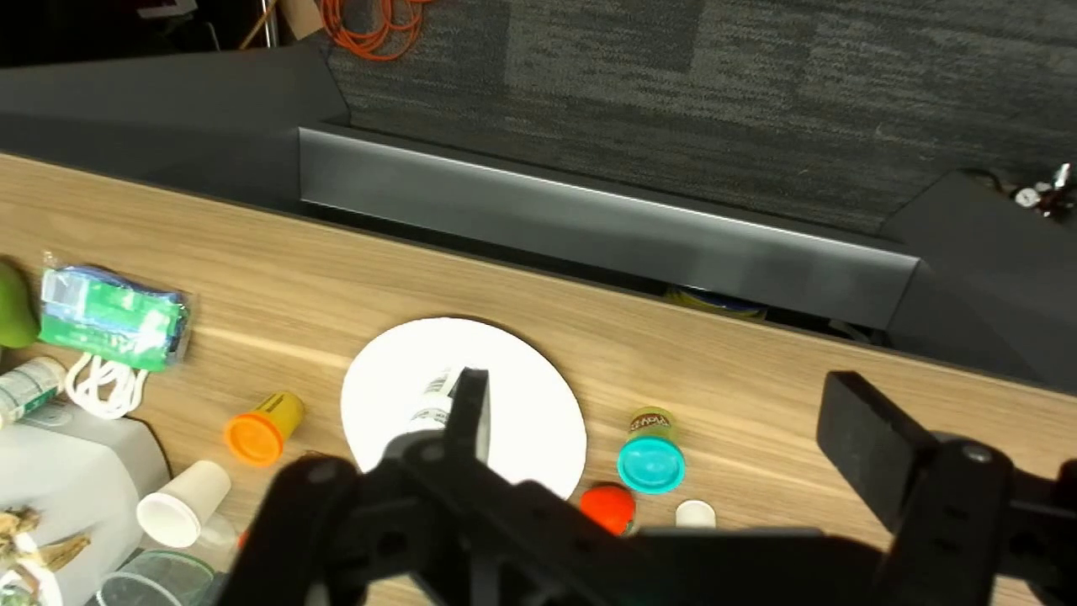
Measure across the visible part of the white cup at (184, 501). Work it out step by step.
Actual size ≈ 5.3 cm
Edges: (171, 481), (202, 527)
Size in the image = √((202 − 171)² + (527 − 481)²) = 55 px
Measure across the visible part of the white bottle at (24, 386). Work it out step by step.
Actual size ≈ 4.1 cm
Edges: (14, 369), (37, 407)
Size in the image = √((37 − 14)² + (407 − 369)²) = 44 px
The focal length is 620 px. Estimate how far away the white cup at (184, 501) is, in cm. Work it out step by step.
Depth = focal length × actual size / size in the image = 620 × 5.3 / 55 = 59.7 cm
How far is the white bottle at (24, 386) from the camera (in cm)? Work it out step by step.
Depth = focal length × actual size / size in the image = 620 × 4.1 / 44 = 57.8 cm
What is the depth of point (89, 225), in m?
0.538
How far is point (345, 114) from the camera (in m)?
1.566
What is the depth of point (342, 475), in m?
0.106
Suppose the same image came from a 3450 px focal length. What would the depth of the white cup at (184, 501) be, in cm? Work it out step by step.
Depth = focal length × actual size / size in the image = 3450 × 5.3 / 55 = 332.5 cm
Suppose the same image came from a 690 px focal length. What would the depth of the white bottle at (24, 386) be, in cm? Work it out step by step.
Depth = focal length × actual size / size in the image = 690 × 4.1 / 44 = 64.3 cm
